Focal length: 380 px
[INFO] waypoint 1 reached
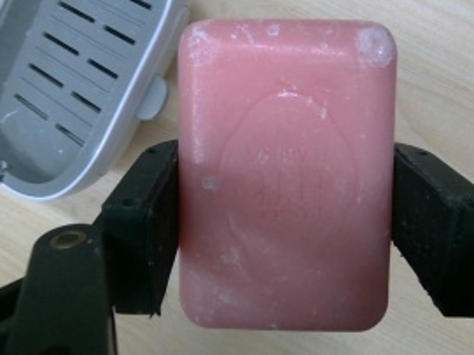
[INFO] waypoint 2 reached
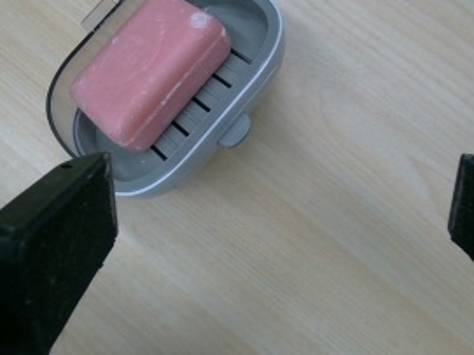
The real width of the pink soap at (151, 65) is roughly 49 millimeters.
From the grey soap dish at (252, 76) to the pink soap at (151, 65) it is 48 millimeters.
